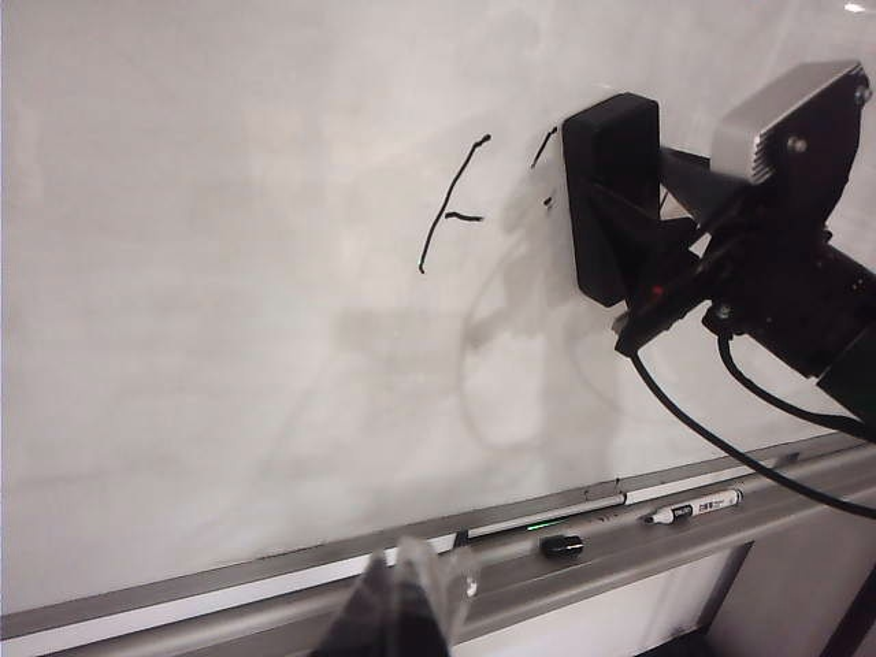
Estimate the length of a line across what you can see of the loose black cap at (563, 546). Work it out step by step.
Physical size ≈ 3.6 cm
Opposite edges: (541, 546), (582, 546)
Size in pixels = 582 − 541 = 41 px
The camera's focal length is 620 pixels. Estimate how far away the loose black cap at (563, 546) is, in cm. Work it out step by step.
Distance = focal length × physical size / size in pixels = 620 × 3.6 / 41 = 54.4 cm
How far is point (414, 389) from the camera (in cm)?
40.2
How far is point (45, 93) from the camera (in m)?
0.238
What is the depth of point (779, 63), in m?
0.411
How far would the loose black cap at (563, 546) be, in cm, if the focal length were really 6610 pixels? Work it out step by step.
Distance = focal length × physical size / size in pixels = 6610 × 3.6 / 41 = 580.4 cm
